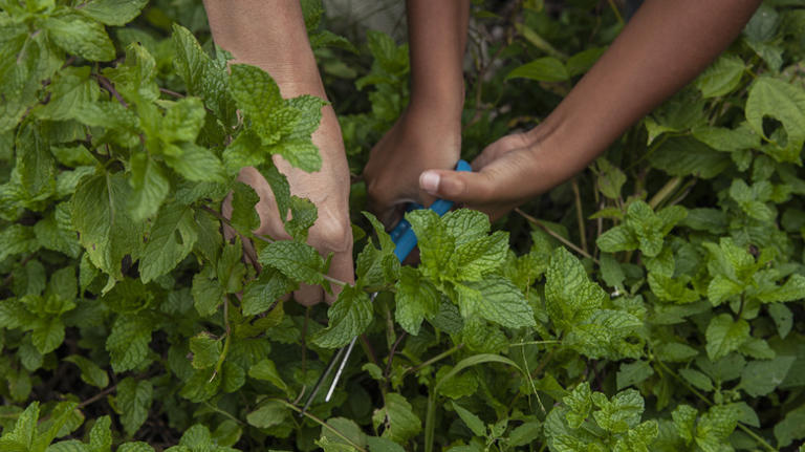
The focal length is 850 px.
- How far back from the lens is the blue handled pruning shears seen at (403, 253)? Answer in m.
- 0.544 m
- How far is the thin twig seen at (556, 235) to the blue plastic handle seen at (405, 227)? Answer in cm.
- 10.7 cm
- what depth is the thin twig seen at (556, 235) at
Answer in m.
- 0.584 m
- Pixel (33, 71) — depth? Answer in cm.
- 36.5 cm
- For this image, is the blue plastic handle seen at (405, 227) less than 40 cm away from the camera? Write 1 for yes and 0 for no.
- 0
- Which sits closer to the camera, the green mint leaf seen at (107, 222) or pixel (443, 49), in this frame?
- The green mint leaf seen at (107, 222)
